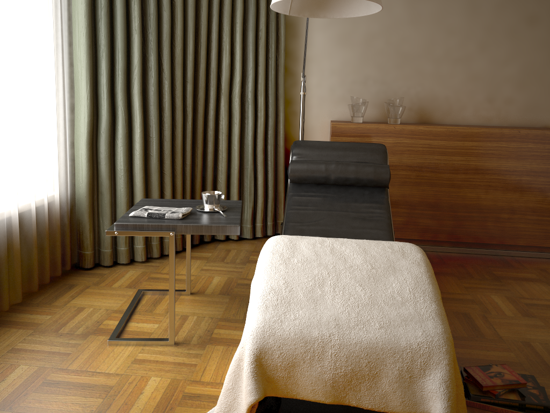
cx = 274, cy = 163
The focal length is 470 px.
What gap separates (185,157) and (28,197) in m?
1.05

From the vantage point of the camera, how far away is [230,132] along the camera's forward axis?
3.42 m

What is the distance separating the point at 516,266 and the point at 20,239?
298 centimetres

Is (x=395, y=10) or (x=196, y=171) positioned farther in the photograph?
(x=395, y=10)

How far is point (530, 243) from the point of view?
10.9 ft

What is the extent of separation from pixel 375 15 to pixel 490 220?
174cm

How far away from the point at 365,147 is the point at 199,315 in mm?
1336

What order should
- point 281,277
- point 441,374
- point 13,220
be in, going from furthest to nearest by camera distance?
point 13,220
point 281,277
point 441,374

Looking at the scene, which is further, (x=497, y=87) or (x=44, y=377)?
(x=497, y=87)

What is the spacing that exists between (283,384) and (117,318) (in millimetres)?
1153

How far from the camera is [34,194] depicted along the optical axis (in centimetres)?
236

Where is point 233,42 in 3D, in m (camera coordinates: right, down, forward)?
(-0.29, -0.84, 3.32)

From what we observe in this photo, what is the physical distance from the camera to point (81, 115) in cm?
271

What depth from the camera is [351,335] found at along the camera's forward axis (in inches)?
54.7

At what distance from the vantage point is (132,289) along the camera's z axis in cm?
257

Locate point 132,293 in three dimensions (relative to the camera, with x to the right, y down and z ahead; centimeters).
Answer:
(-75, 69, 252)

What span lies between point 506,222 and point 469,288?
827mm

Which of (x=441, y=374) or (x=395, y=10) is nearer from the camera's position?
(x=441, y=374)

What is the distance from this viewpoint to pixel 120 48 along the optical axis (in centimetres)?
275

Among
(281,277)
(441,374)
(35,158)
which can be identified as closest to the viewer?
(441,374)

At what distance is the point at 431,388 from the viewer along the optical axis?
131cm

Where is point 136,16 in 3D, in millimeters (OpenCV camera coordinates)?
(-811, -863, 2783)

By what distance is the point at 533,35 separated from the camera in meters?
3.56
